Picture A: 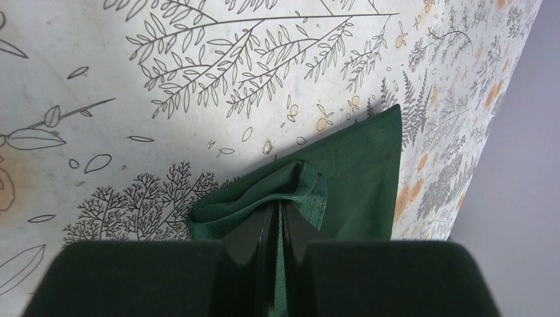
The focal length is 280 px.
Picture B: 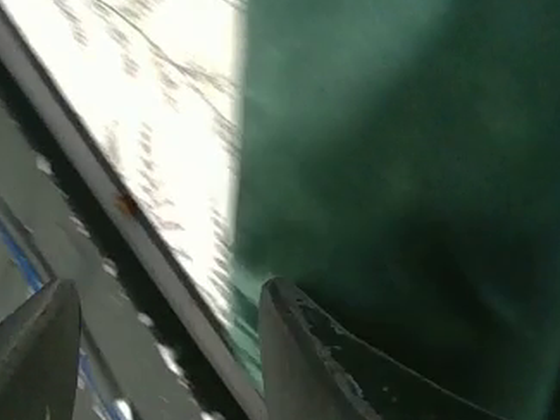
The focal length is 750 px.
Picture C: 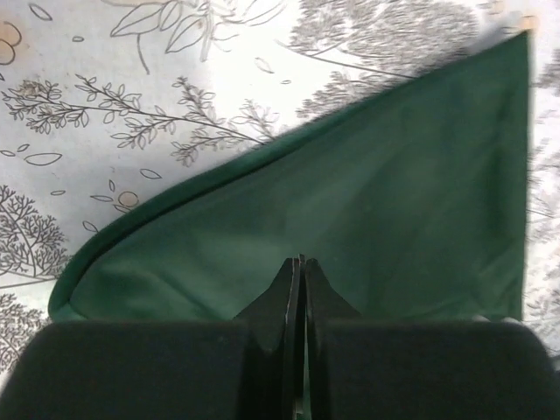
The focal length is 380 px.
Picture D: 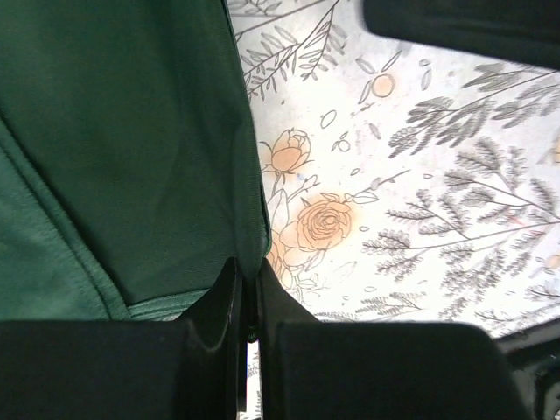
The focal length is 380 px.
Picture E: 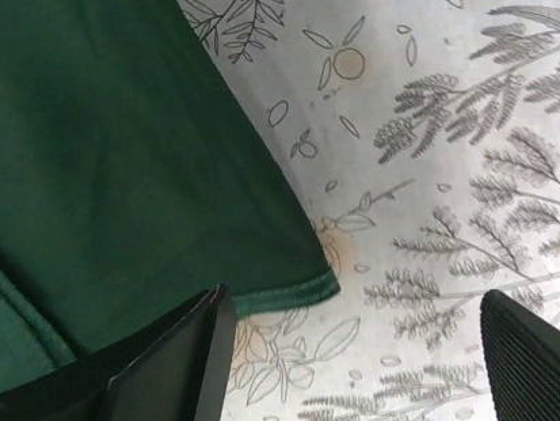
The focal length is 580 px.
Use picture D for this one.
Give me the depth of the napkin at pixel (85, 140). The camera is 5.6 in from the napkin at pixel (85, 140).
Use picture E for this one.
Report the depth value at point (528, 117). Estimated at 6.9 in.
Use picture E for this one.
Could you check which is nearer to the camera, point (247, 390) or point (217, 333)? Should be point (217, 333).
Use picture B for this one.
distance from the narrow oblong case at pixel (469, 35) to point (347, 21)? approx 1.0 in
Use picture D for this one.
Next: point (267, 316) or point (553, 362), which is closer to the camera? point (267, 316)
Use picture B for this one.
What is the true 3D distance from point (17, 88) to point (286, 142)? That's roughly 6.2 in.
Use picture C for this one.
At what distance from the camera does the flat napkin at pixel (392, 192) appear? The camera is 7.8 in from the flat napkin at pixel (392, 192).
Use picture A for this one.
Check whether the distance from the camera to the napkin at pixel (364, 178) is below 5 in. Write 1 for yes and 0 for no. 0
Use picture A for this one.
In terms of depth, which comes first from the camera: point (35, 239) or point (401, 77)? Point (35, 239) is the nearer one.
